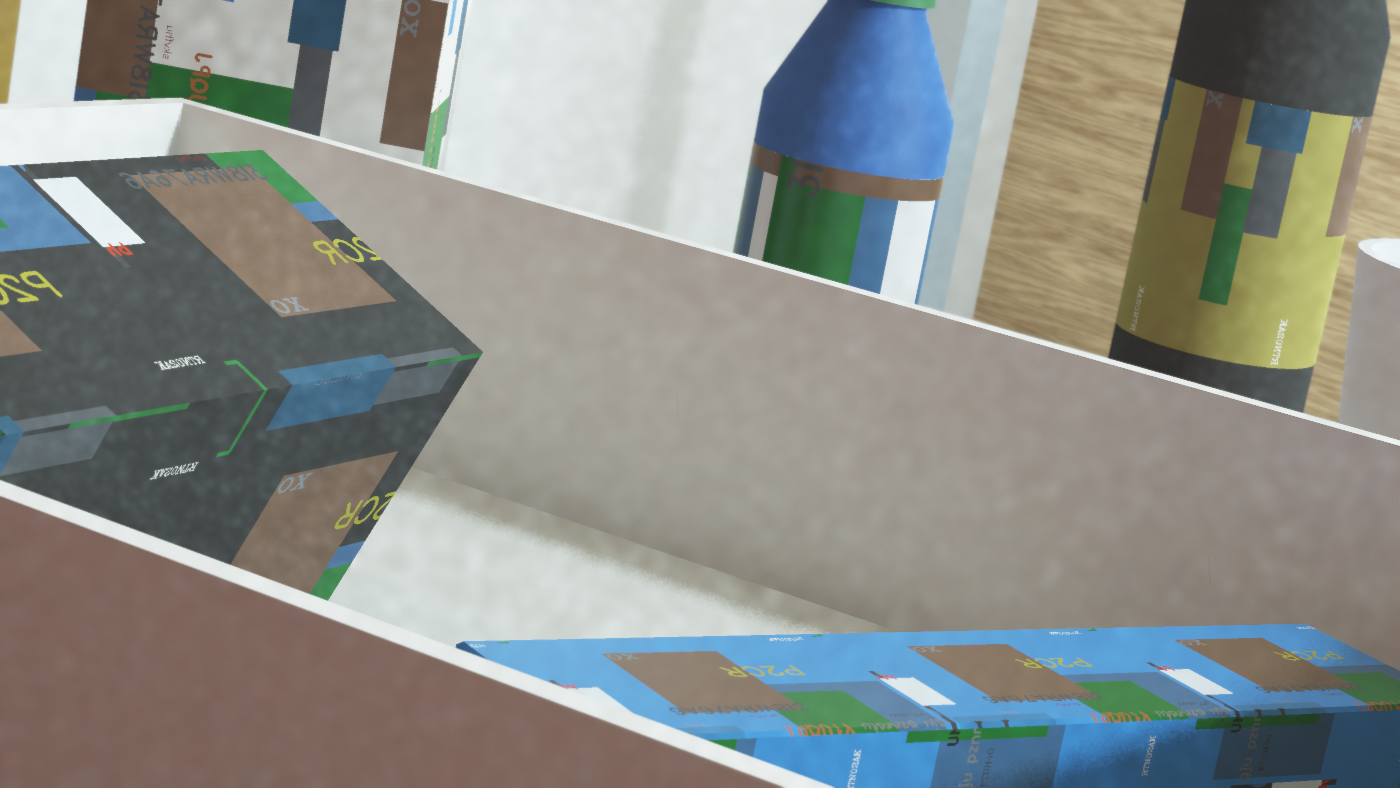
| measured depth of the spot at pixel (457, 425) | 723 millimetres |
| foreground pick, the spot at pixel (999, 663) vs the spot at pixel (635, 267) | The spot at pixel (999, 663) |
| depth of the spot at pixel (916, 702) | 494 millimetres |
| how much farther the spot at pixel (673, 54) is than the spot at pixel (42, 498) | 3691 millimetres |
